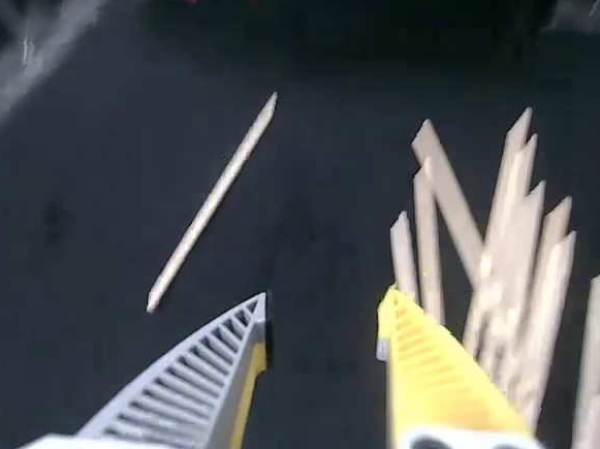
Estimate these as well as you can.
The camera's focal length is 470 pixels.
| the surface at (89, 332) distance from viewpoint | 307 millimetres. |
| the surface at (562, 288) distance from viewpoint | 273 millimetres. |
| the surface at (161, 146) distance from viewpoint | 368 millimetres. |
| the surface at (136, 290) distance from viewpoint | 315 millimetres. |
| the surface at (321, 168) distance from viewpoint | 336 millimetres. |
